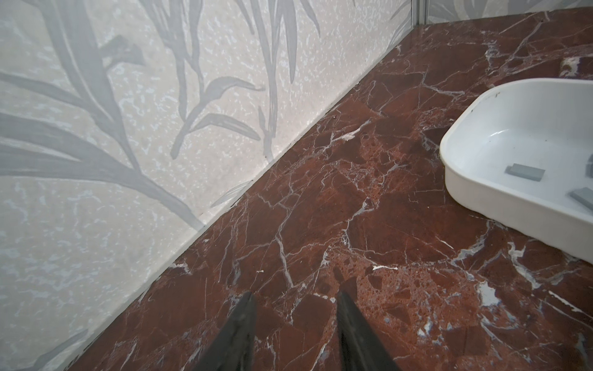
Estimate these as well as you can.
Which has more distance from the camera: pixel x=182, y=165 or pixel x=510, y=93?

pixel x=182, y=165

Distance of pixel x=247, y=258 from the lens? Roughly is fine. Spell it out.

thirty-three centimetres

Give the depth of pixel x=260, y=178 relative to the camera. Roughly is fine. Spell it out.

forty-four centimetres

How far into the scene is pixel x=153, y=161, counting from the camera? Roughly is fine. Spell it out.

thirty-five centimetres

How far is pixel x=536, y=168 from me, looking through this camera? Roughly is fine. Spell it out.

twenty-four centimetres

need distance pixel x=153, y=161 to pixel x=536, y=168
Roughly is fine. Spell it out.

fifty-three centimetres

